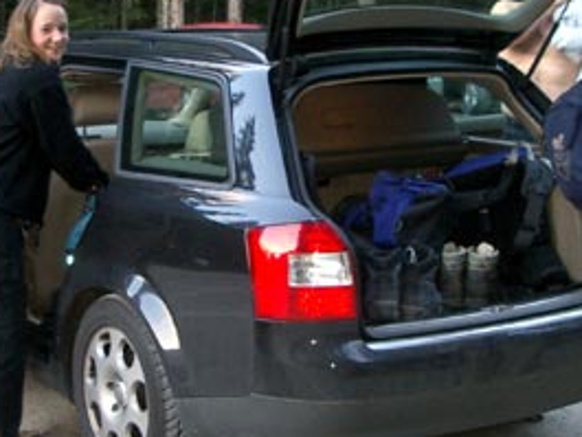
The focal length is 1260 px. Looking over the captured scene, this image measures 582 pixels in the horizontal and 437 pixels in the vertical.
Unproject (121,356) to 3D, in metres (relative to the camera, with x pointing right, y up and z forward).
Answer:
(-0.61, -0.50, 4.50)

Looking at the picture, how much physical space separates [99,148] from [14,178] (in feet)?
2.67

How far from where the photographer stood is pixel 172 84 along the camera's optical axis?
183 inches

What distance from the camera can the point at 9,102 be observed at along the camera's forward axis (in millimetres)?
4631

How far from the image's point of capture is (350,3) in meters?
4.58

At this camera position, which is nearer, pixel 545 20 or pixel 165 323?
pixel 165 323

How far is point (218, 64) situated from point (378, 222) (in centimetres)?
84

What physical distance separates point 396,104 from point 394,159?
9.7 inches

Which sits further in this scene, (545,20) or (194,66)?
(545,20)

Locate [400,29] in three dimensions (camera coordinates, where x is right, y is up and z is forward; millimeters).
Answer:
(424, 730, 4869)

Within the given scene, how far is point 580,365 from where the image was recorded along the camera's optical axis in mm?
4377

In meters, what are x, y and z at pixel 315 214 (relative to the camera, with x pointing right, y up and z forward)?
(0.08, 0.01, 3.99)

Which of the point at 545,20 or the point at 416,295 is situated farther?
the point at 545,20

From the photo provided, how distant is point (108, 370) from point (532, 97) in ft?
6.61

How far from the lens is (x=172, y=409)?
14.0 ft

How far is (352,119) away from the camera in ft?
17.7

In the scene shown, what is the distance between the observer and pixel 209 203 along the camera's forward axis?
4.17 metres

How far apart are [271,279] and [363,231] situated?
0.94m

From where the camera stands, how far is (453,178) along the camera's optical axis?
5.10m

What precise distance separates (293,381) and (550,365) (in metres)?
0.94

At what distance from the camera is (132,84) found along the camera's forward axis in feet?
15.6
